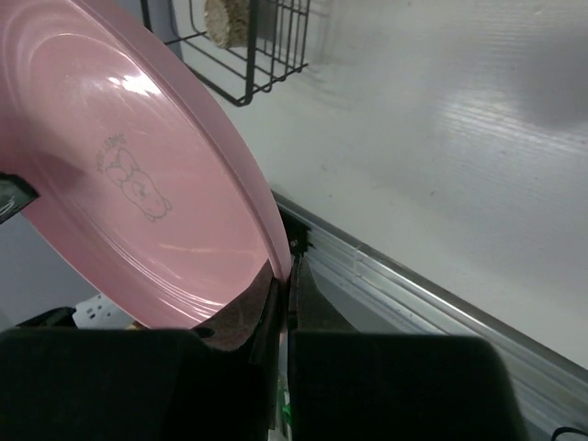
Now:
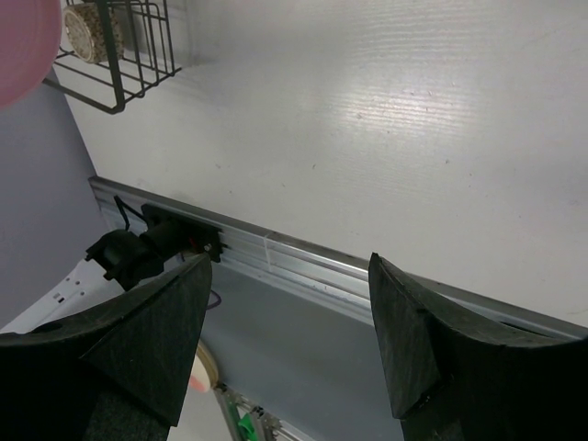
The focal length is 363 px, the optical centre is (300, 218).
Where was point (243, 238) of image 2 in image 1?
[333, 243]
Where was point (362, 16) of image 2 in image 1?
[540, 45]
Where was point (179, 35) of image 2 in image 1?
[314, 31]
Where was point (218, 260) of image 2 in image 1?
[300, 257]
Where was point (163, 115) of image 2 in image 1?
[278, 106]
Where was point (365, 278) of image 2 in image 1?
[459, 320]
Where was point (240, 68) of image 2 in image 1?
[373, 76]
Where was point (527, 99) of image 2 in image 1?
out of view
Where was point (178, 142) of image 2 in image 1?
[287, 136]
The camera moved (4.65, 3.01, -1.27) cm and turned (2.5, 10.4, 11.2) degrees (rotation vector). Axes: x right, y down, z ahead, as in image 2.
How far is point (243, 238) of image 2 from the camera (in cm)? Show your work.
Match in image 1: (333, 243)
Lens distortion: small
Corrected for the turn = (333, 243) rotated by (-2.5, -10.4, -11.2) degrees = (273, 258)
Shift in x = 273 - 243 = 30 px
Pixels from centre = 273 - 300 = -27 px
Depth = (focal length · move right - pixels from centre · move ahead) / shift = (363 · 4.65 - (-27) · (-1.27)) / 30 = (1687.95 - 34.29) / 30 = 1653.66 / 30 = 55.1 cm
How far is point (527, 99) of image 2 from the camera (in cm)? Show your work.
Match in image 1: out of view, so can't triangulate
Estimated depth ≈ 26.6 cm
